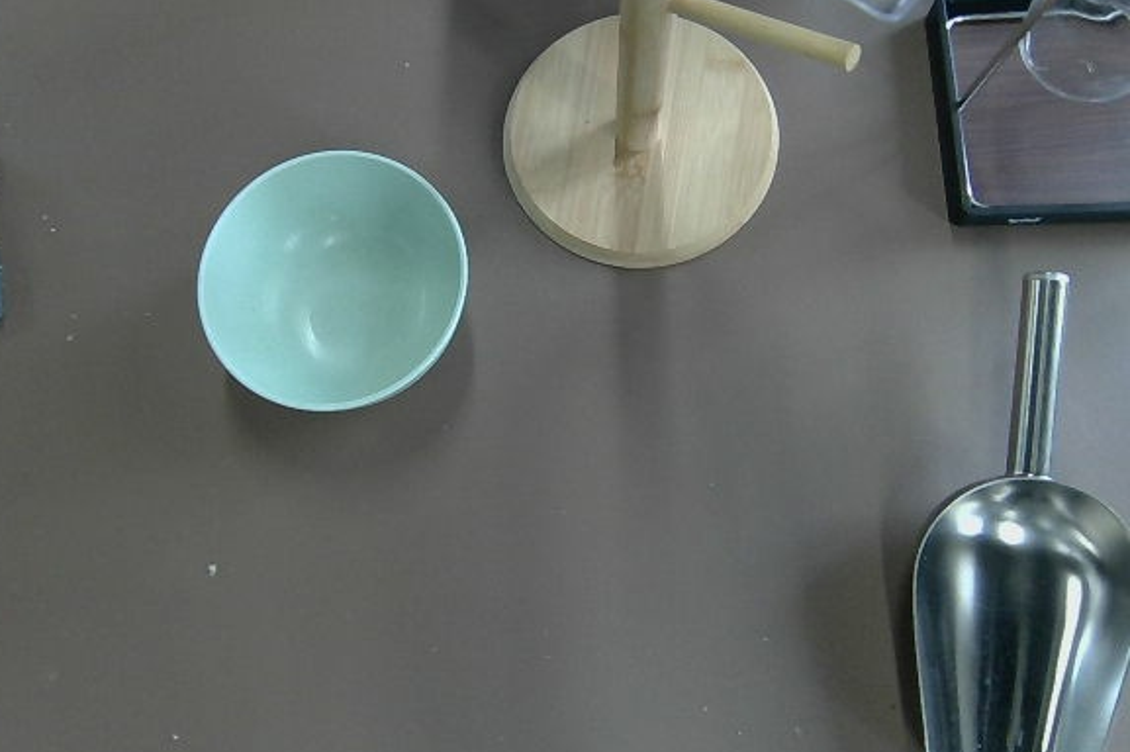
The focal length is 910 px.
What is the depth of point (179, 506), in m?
0.48
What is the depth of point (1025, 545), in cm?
40.7
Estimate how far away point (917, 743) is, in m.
0.42
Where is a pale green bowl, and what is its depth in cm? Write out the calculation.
Pixel: (335, 259)
Endpoints: (198, 281), (467, 281)
Apparent span = 467 - 198 = 269 px
Physical span ≈ 13.4 cm
Depth = focal length · physical span / apparent span = 910 · 13.4 / 269 = 45.3 cm
